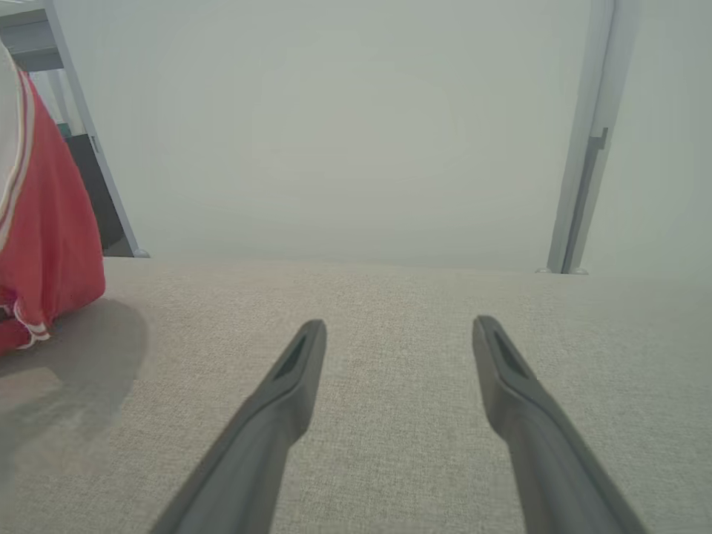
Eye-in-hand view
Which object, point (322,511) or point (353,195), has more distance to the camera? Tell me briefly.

For point (322,511) versus point (353,195), the deeper object is point (353,195).

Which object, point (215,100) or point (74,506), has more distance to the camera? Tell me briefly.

For point (215,100) versus point (74,506), the deeper object is point (215,100).

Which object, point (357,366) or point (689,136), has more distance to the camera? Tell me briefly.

For point (357,366) versus point (689,136), the deeper object is point (689,136).

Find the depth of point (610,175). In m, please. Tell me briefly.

Relative to the camera, point (610,175) sits at a depth of 0.629m.

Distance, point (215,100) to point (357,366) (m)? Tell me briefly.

The distance separating point (215,100) and point (357,366) is roughly 0.683m.

